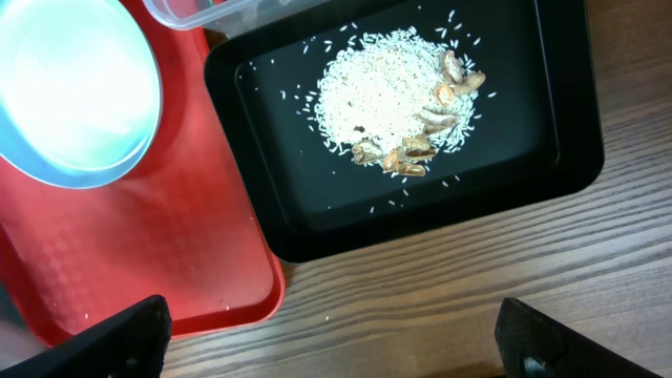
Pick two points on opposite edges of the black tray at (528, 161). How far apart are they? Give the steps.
Real size ≈ 27.0 cm
Edge pixels: (234, 153), (590, 60)
Size in the image = √((590 − 234)² + (153 − 60)²) = 368 px
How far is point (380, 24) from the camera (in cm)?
27.0
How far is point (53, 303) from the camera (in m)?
0.375
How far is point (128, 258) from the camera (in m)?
0.351
